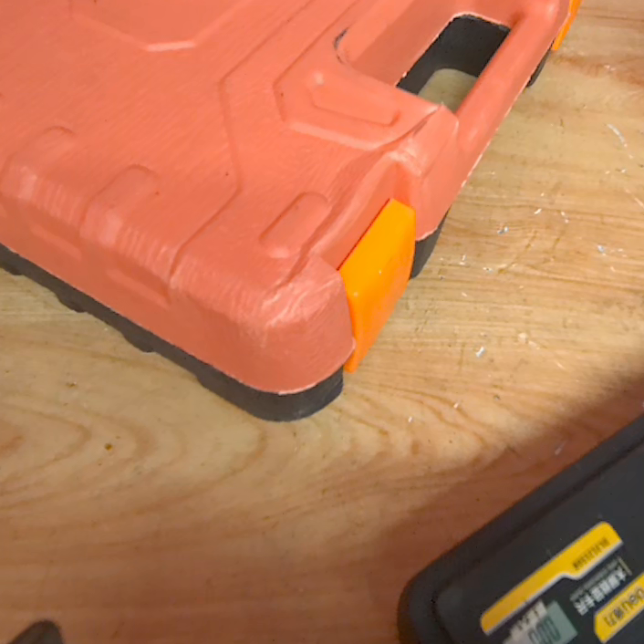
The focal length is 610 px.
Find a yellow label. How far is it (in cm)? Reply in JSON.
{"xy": [598, 541], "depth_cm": 14.2}
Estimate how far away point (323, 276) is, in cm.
13.6
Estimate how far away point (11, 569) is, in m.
0.149
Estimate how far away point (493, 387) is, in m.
0.187
